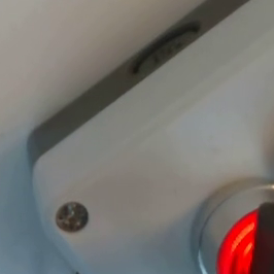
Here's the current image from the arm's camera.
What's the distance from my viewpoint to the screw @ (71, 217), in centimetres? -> 12.7
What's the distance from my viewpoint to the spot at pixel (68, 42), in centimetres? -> 18.8
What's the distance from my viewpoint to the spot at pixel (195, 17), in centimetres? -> 19.1
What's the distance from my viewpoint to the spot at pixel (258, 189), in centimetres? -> 12.9
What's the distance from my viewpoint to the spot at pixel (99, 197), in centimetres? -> 12.8
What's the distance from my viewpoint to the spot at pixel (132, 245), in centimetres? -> 13.3
